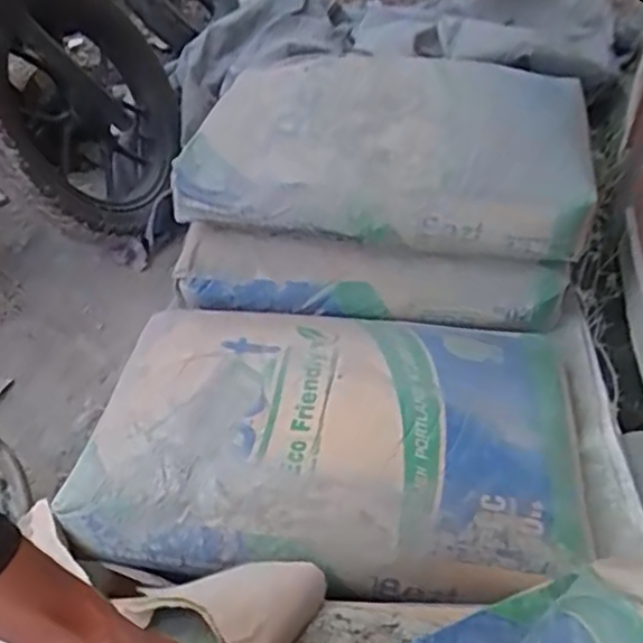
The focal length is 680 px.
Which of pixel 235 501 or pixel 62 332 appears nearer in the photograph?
pixel 235 501

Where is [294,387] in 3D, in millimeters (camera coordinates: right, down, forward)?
(-34, 81, 837)

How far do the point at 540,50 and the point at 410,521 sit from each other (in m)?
0.838

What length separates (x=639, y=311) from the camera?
983 mm

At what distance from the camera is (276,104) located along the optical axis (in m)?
1.061

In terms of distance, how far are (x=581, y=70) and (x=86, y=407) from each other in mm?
1055

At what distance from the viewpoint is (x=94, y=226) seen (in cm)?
122.1

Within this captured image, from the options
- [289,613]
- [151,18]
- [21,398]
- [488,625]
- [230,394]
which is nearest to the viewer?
[488,625]

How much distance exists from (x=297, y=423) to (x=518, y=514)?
258 millimetres

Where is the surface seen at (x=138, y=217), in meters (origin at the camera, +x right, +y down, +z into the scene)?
(-0.352, -0.199, 1.305)

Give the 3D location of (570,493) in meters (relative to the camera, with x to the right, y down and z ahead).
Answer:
(0.258, 0.179, 0.719)

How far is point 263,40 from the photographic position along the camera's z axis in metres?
1.717

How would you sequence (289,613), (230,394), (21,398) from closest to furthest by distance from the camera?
(289,613), (230,394), (21,398)

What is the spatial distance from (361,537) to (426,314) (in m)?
0.389

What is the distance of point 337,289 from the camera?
1012 millimetres

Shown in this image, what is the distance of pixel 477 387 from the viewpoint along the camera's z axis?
2.913 feet

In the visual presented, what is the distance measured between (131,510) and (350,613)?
0.256 m

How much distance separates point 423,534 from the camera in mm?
692

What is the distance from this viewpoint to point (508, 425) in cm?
83.2

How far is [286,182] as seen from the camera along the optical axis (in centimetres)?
99.2

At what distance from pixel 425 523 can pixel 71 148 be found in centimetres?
102.3

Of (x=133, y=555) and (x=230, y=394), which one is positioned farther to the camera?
(x=230, y=394)

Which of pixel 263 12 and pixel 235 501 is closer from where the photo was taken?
pixel 235 501
